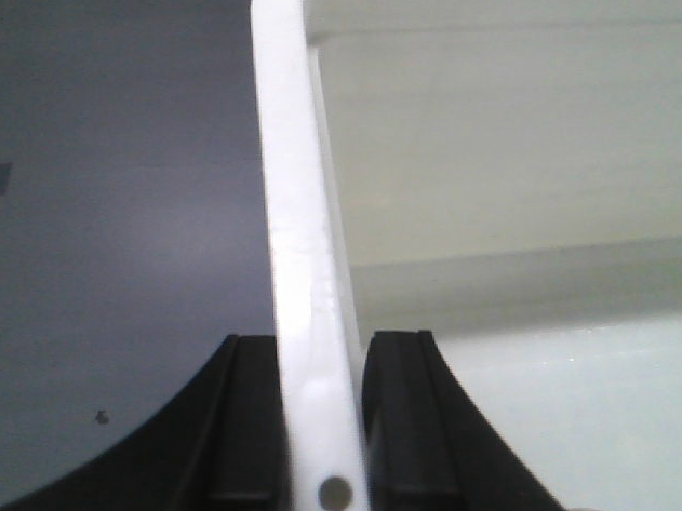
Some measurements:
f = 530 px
Q: What's the distance to point (172, 318) from the camera position, in millimetres? No need to be exact.
A: 1182
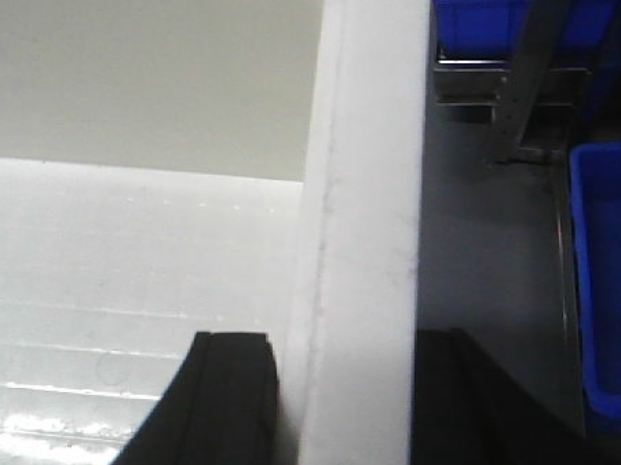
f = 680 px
Q: What's the distance to point (346, 119) from the camera position, in millimetres? No need to be exact.
A: 109
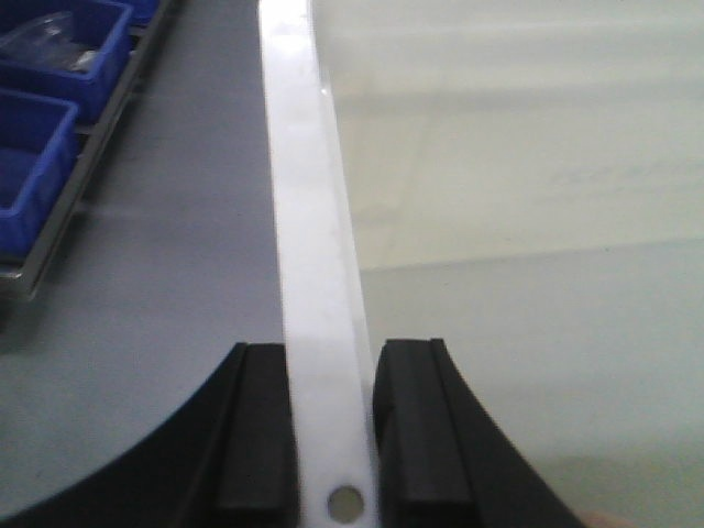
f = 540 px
Q: What's the distance to point (521, 58) from the camera position, in millimetres? No need to be exact.
A: 243
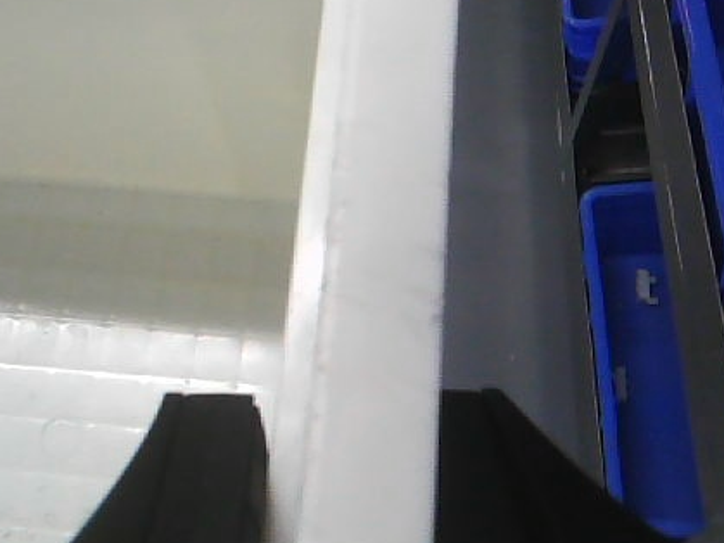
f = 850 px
Q: What's the distance to point (285, 536) from the camera position, in millimetres? No need to be exact.
A: 96
